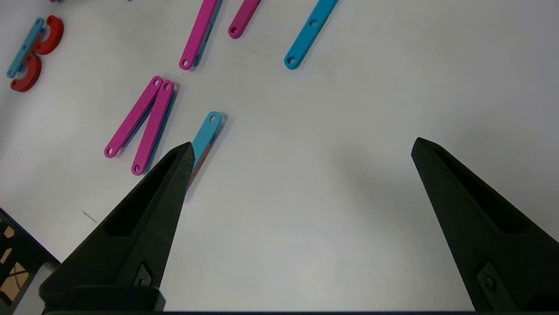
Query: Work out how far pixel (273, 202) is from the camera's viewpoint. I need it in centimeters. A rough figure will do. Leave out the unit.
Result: 30
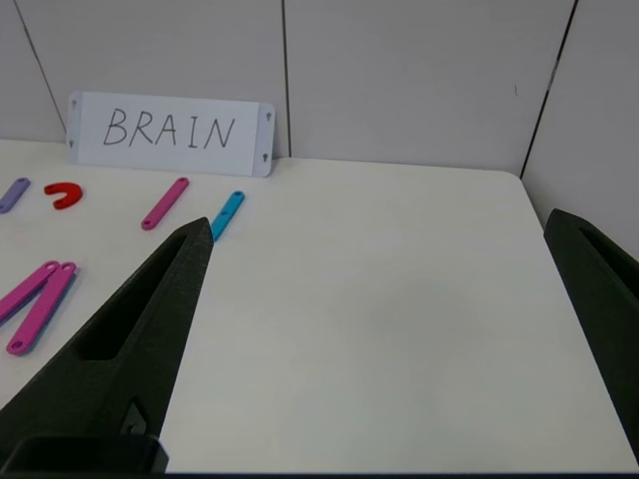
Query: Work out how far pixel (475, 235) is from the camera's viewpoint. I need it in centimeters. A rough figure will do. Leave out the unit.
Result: 58
